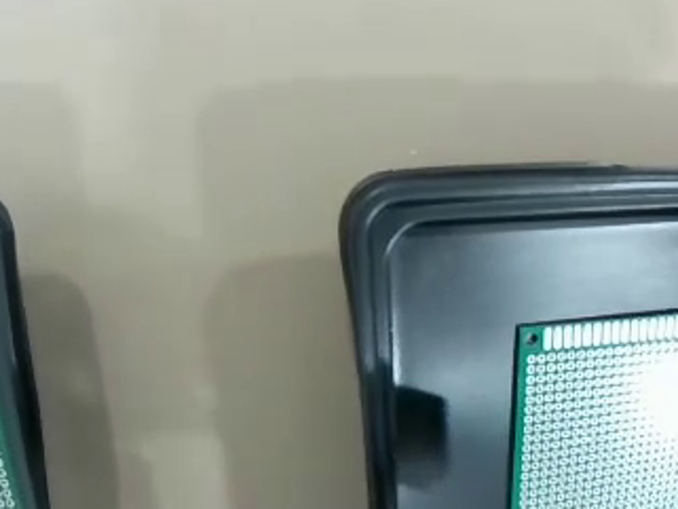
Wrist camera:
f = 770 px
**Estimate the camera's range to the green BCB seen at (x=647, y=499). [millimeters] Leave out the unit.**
184

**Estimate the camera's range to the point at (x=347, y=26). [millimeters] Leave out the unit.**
149

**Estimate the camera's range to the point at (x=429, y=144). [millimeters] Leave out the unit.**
156

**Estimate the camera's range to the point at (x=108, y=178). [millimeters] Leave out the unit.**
148

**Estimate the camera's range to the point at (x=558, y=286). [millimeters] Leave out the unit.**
167

